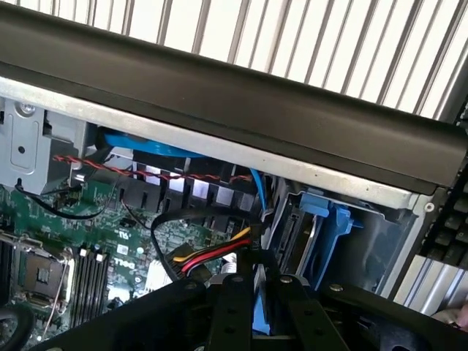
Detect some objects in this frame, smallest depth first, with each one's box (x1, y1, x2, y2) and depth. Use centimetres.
blue plastic bracket: [299, 193, 330, 218]; 16.7 cm
blue cable: [105, 134, 267, 211]; 16.7 cm
red twisted wire: [53, 155, 252, 182]; 17.2 cm
blue plastic bracket: [309, 203, 354, 290]; 19.2 cm
metal drive bracket: [0, 99, 79, 195]; 23.8 cm
black power cable: [150, 207, 260, 282]; 24.1 cm
black power cable: [15, 178, 118, 220]; 31.8 cm
green circuit board: [0, 181, 230, 350]; 34.9 cm
cpu socket: [23, 254, 64, 299]; 36.9 cm

